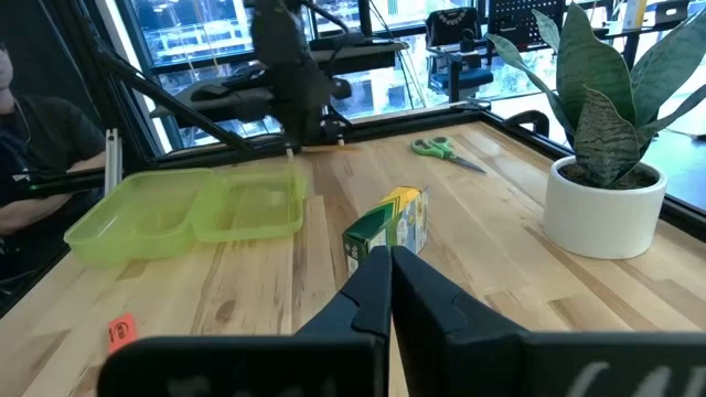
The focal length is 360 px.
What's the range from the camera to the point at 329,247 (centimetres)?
About 42.2 cm.

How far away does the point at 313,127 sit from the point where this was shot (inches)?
I'd say 22.3 in.

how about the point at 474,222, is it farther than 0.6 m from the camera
No

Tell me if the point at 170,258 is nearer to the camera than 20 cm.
No

